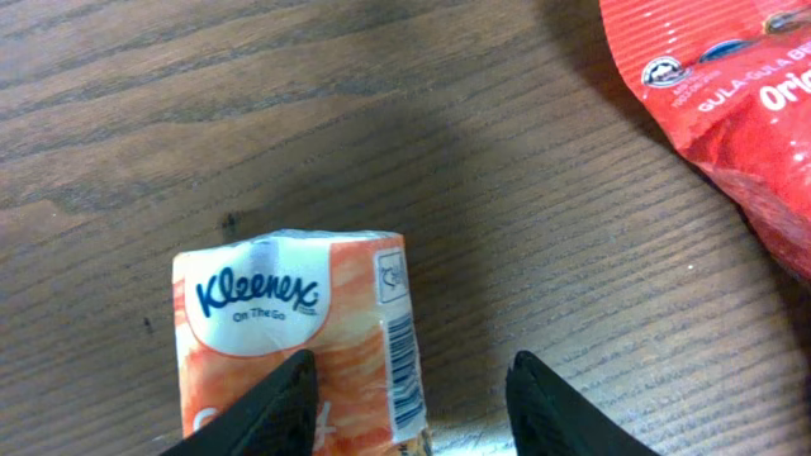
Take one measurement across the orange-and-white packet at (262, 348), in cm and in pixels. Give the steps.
True span ≈ 5.2 cm
Edges: (178, 354), (414, 338)
Span in pixels = sqrt((414 - 178)^2 + (354 - 338)^2) = 237 px
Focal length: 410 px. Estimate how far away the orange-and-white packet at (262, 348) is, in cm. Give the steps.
Depth = focal length * true span / span in pixels = 410 * 5.2 / 237 = 9.0 cm
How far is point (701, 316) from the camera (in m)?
0.112
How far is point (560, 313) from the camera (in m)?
0.114
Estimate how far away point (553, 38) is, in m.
0.121
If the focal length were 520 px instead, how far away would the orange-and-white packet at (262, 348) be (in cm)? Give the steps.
Depth = focal length * true span / span in pixels = 520 * 5.2 / 237 = 11.4 cm
